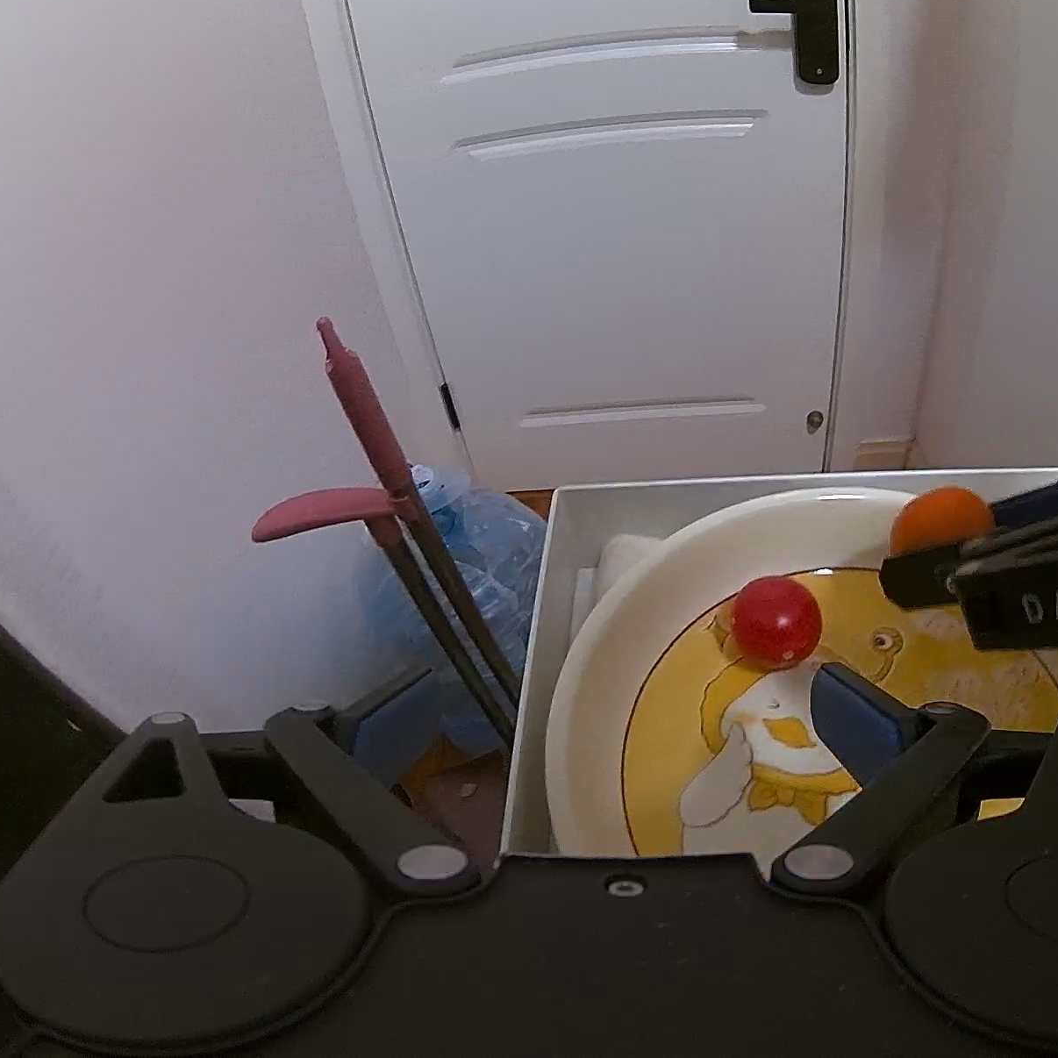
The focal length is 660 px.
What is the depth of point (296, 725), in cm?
9.1
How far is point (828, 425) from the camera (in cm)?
125.3
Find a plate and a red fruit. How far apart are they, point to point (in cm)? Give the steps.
Plate: at (601, 655), depth ≈ 19.6 cm
Red fruit: at (776, 622), depth ≈ 20.7 cm
Difference across the image ≈ 5.7 cm
Depth difference = 20.7 - 19.6 = 1.1 cm
Straight-line distance = √(difference across the image² + depth difference²) = √(5.7² + 1.1²) = 5.8 cm
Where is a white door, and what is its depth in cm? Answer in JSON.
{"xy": [627, 208], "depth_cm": 98.3}
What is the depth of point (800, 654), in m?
0.21
